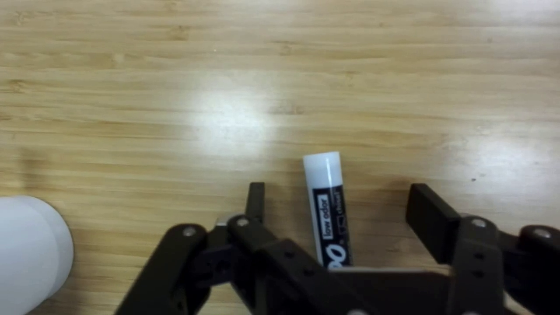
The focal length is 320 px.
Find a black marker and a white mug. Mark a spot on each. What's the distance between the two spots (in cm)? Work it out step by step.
Black marker: at (327, 209), depth ≈ 15.3 cm
White mug: at (30, 254), depth ≈ 15.8 cm
Offset in the image plane ≈ 14.7 cm
Depth offset = 15.8 - 15.3 = 0.5 cm
Total distance = √(offset in the image plane² + depth offset²) = √(14.7² + 0.5²) = 14.7 cm
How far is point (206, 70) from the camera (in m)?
0.175
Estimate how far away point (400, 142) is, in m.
0.169
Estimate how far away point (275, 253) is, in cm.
9.3
